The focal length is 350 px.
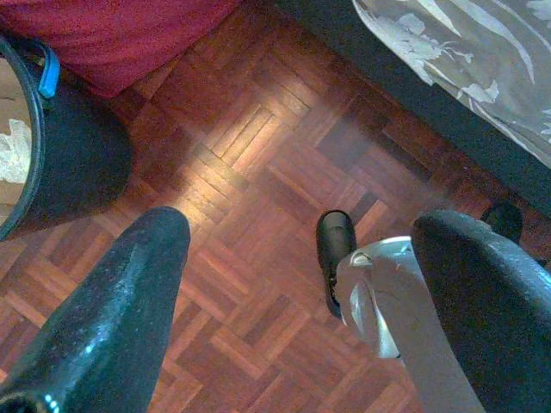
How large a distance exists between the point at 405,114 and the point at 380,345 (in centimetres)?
45.0

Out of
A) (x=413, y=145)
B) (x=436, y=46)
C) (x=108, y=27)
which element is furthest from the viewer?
(x=413, y=145)

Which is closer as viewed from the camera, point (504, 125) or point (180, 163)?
point (504, 125)

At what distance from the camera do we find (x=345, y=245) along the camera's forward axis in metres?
0.60

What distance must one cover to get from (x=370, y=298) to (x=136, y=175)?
50.9 centimetres

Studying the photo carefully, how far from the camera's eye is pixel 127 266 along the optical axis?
2.61 inches

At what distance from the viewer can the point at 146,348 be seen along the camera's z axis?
67 millimetres

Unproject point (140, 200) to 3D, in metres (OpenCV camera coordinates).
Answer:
(-0.258, -0.010, 0.656)

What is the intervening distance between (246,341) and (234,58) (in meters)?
0.53

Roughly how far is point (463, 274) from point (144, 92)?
0.67 m

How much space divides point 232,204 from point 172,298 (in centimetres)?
56.4

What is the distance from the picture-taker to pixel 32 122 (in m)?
0.36

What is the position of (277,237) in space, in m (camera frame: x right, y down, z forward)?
(0.001, 0.059, 0.647)

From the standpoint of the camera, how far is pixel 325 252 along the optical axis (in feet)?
1.97

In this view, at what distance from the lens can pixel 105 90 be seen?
1.903 feet

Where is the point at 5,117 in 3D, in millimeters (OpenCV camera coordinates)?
(-391, -128, 496)

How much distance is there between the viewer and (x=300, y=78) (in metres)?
0.62

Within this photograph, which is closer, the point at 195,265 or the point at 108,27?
the point at 108,27

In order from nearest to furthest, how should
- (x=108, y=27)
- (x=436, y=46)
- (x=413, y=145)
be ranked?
(x=436, y=46) → (x=108, y=27) → (x=413, y=145)

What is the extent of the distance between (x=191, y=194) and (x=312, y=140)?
0.806 feet

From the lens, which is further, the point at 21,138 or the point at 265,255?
the point at 265,255

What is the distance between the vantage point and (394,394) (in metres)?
0.66

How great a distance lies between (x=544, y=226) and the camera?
0.62 meters
